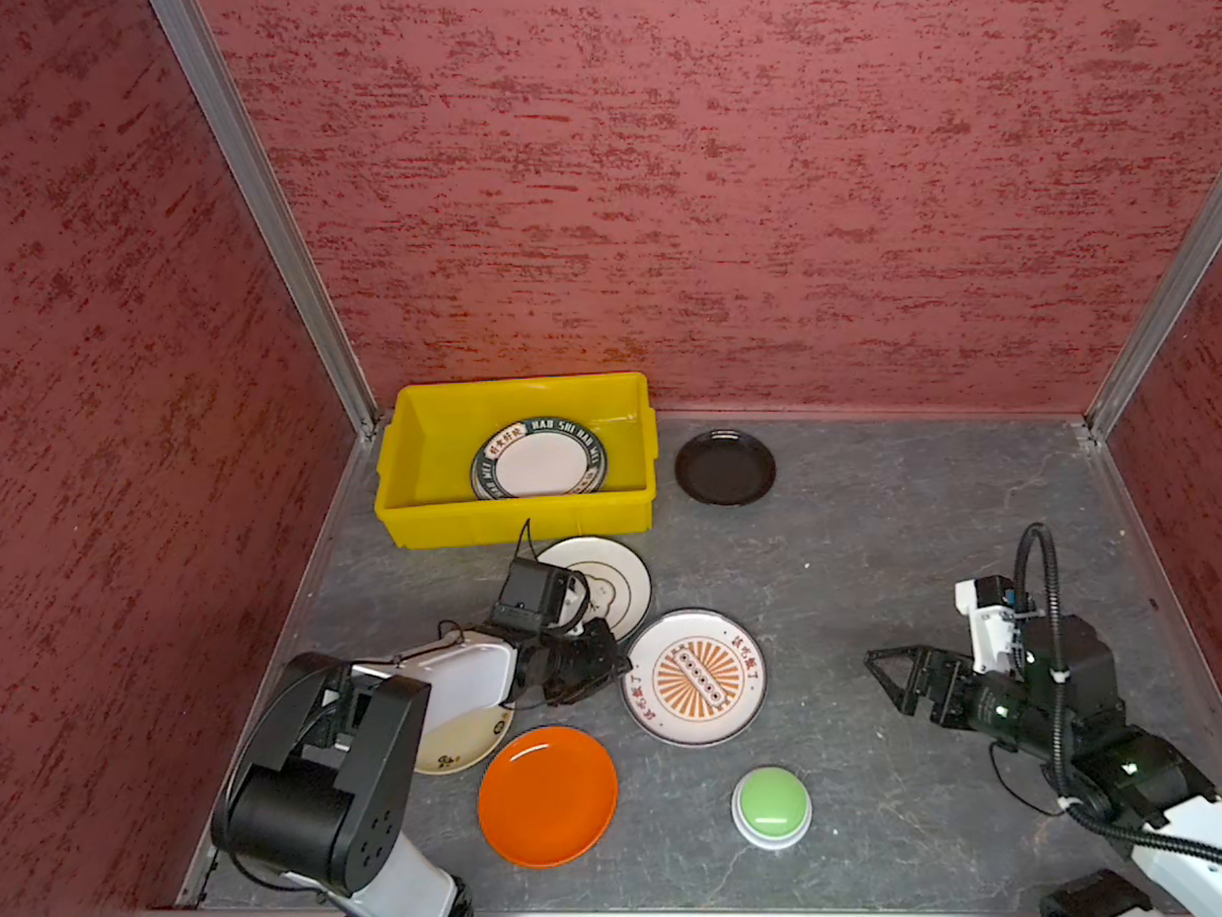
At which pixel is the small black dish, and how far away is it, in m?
(722, 465), 1.167 m
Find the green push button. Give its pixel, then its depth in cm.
(771, 807), 83.2 cm
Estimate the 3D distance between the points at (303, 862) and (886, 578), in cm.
78.4
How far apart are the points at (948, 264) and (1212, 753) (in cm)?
70.4
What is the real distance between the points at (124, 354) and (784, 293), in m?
0.779
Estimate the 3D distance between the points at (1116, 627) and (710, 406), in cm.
67.4
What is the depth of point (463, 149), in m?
0.940
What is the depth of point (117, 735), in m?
0.743
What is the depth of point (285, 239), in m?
1.015
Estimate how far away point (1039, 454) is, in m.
1.207
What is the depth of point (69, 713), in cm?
68.7
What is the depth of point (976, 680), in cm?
70.6
